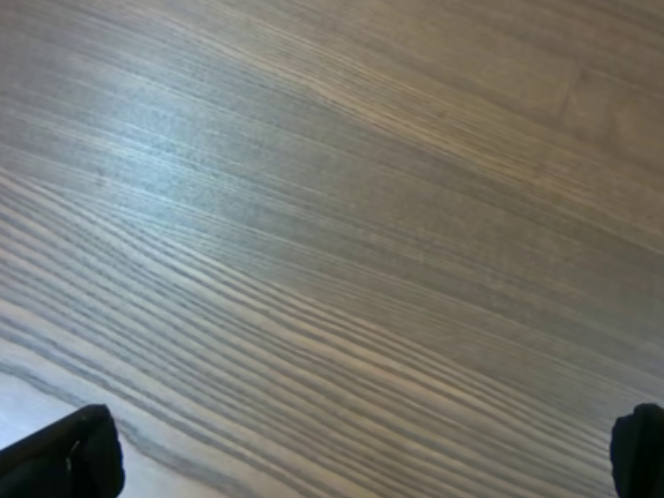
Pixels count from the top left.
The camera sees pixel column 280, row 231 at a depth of 34 cm.
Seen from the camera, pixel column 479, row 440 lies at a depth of 32 cm.
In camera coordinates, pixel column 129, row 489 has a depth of 32 cm.
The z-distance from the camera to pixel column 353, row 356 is 33 cm.
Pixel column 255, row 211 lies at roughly 34 cm from the camera.
